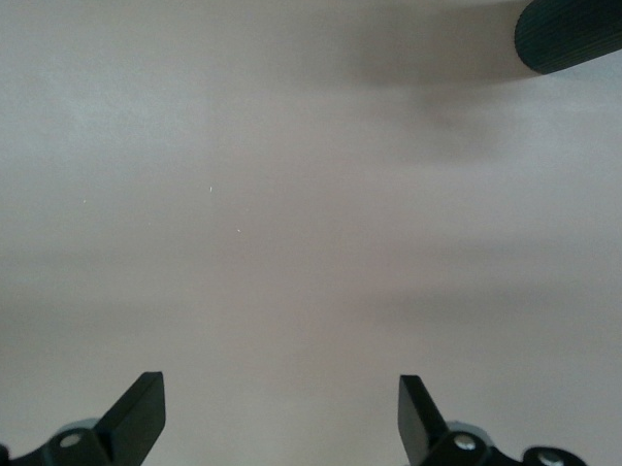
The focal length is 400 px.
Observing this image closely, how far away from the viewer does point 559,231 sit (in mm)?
561

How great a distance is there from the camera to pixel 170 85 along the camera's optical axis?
0.51 metres

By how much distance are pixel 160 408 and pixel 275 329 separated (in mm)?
439

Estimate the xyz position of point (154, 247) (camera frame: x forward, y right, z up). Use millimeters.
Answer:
(552, -217, -21)

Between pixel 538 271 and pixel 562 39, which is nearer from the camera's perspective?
pixel 562 39

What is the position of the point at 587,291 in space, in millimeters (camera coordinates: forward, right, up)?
(579, 406, -86)

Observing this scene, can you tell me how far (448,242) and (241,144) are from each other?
0.31 meters

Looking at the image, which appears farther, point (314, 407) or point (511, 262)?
point (314, 407)

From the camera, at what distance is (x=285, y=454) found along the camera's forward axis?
619 millimetres

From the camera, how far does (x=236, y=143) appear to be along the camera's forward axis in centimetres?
52.9

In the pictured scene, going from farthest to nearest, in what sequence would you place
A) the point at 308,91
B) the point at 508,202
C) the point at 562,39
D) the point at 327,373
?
1. the point at 327,373
2. the point at 508,202
3. the point at 308,91
4. the point at 562,39

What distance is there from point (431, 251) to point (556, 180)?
7.71 inches

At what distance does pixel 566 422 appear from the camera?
0.62 metres

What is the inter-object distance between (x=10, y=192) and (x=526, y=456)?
641 millimetres

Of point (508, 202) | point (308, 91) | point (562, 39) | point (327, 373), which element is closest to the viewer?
point (562, 39)

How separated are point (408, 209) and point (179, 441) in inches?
19.51

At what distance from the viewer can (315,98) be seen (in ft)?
1.71

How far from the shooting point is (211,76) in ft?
1.68

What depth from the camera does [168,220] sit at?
0.55 meters

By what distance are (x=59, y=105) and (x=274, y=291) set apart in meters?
0.37

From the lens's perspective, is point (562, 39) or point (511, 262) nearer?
point (562, 39)

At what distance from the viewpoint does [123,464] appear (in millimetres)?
118

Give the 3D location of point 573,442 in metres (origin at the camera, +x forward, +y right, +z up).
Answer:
(0.626, 0.419, -0.336)
